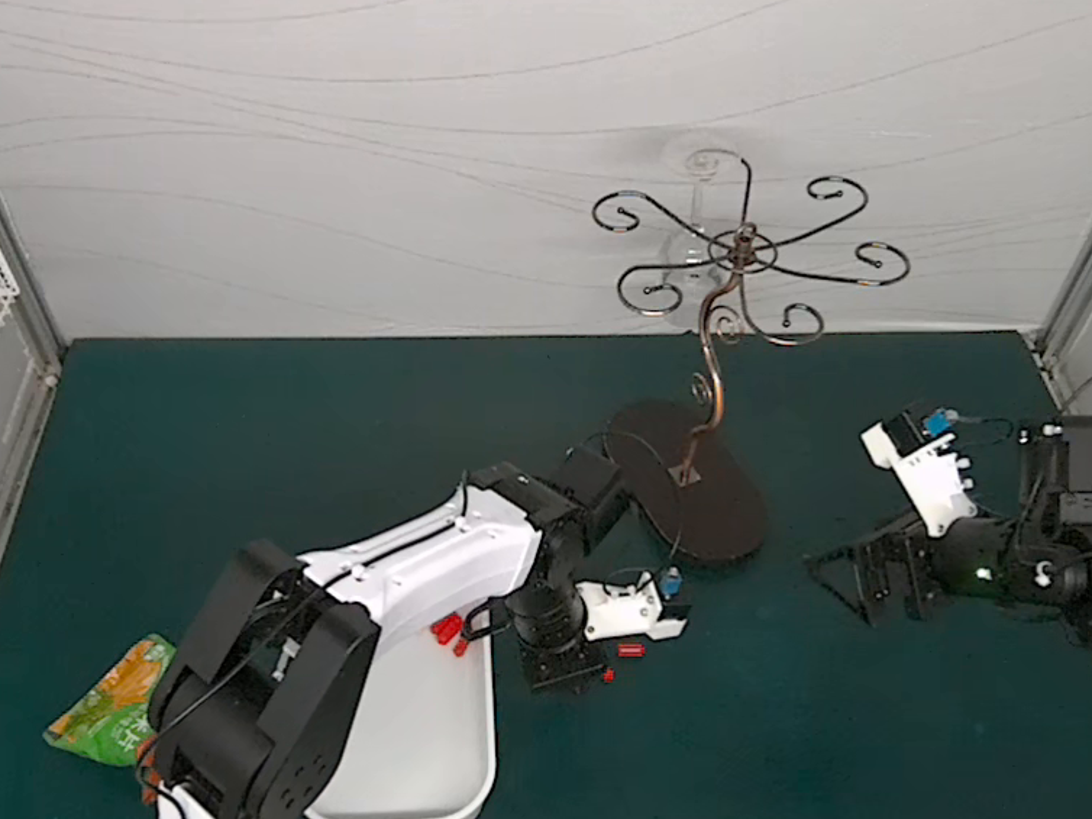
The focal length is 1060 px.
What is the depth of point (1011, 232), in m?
1.164
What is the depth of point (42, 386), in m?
1.252
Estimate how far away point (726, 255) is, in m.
0.864
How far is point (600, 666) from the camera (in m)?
0.834
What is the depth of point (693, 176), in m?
0.923
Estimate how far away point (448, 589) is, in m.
0.626
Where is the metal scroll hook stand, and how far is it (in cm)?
(675, 460), 108.6 cm
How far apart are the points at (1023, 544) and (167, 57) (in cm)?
84.3
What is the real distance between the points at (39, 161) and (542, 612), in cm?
70.1
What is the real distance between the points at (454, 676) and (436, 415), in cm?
32.2
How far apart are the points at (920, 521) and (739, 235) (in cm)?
27.0
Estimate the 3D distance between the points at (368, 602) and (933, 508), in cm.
42.8
